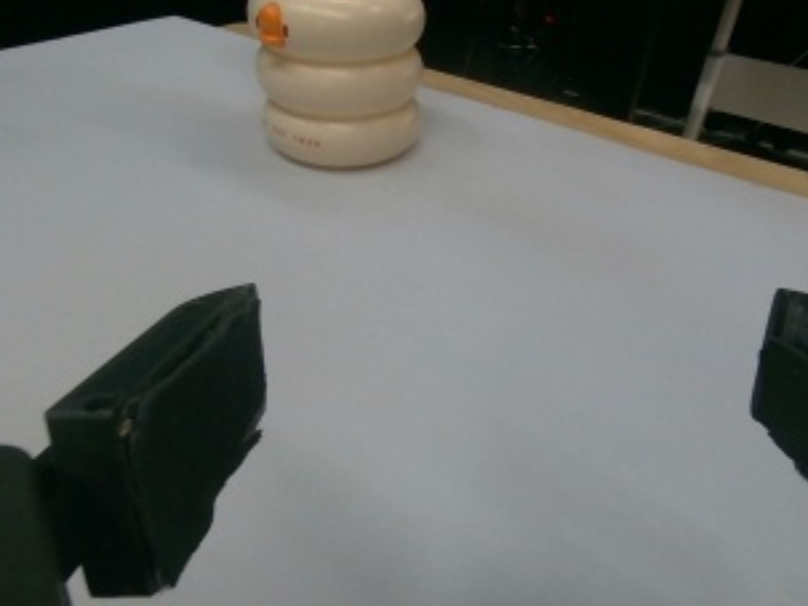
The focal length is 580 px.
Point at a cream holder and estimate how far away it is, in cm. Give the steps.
Position in the image: (340, 65)
Edge pixels: (257, 69), (422, 69)
Size in the image = 422 - 257 = 165 px
Actual size: about 9.7 cm
Distance = focal length * actual size / size in the image = 580 * 9.7 / 165 = 34.1 cm
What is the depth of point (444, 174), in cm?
36.7
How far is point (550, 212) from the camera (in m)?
0.34
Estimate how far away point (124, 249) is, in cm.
28.3
